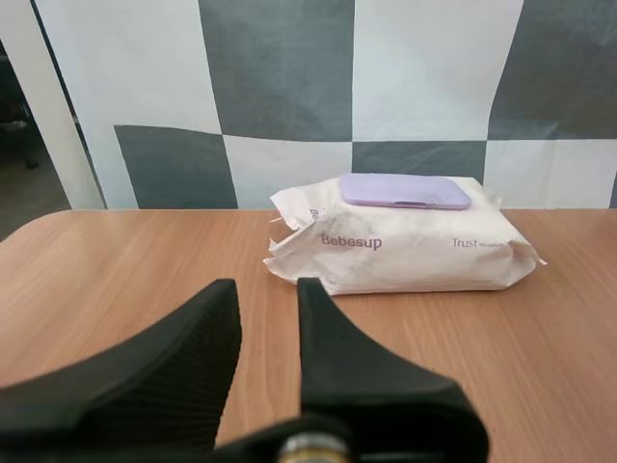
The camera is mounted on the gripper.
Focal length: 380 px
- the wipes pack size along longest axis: 182 mm
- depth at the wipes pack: 297 mm
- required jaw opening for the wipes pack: 106 mm
